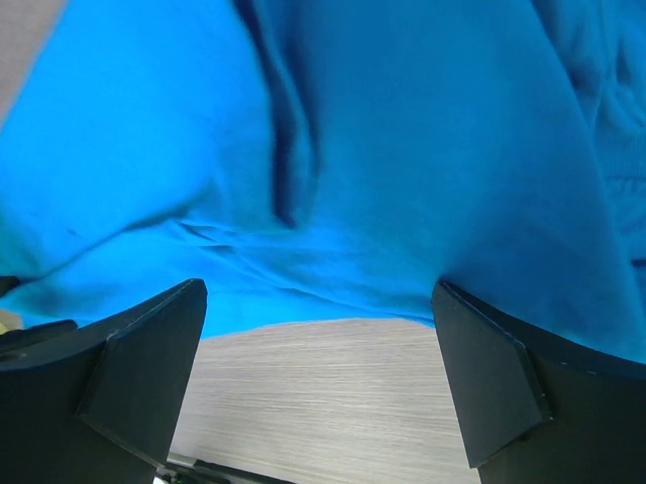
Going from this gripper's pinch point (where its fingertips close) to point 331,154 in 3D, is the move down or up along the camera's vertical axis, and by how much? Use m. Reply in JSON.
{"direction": "up", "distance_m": 0.050}

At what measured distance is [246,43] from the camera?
0.148 meters

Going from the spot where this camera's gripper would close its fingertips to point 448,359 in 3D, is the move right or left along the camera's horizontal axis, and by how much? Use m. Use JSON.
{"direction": "right", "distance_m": 0.045}

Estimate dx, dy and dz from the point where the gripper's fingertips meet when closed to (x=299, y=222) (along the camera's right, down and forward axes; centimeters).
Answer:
(-0.8, -2.6, 1.9)

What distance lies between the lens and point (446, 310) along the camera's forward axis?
5.32 inches

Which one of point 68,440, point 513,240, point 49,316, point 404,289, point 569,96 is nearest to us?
point 68,440

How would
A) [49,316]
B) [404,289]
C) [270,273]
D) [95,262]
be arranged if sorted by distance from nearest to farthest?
[404,289], [270,273], [95,262], [49,316]

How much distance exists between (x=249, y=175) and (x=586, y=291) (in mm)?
131

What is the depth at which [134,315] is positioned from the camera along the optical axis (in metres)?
0.105

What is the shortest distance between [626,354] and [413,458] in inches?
7.94

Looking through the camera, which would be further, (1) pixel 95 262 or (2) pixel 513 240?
(1) pixel 95 262

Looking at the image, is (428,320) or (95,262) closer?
(428,320)

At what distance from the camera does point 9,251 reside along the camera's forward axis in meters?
0.371

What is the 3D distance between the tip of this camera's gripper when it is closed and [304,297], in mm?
56

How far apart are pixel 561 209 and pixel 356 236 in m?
0.071

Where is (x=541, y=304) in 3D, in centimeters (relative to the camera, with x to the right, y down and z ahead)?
(7.2, 2.1, 13.1)

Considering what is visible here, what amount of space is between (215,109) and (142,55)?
42 millimetres

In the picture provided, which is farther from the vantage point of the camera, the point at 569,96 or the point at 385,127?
the point at 385,127

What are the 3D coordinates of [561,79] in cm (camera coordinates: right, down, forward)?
(6.2, -4.3, 10.3)

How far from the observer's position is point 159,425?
0.364 feet

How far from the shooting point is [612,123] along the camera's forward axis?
0.108 metres

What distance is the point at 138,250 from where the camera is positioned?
26.5 cm

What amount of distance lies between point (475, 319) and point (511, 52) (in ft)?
0.239

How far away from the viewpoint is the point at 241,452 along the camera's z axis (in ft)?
1.422

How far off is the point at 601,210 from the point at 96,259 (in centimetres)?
31.5

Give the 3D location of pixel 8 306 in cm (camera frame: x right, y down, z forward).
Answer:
(-33.4, 6.8, 41.4)

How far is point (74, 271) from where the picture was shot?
32.6cm
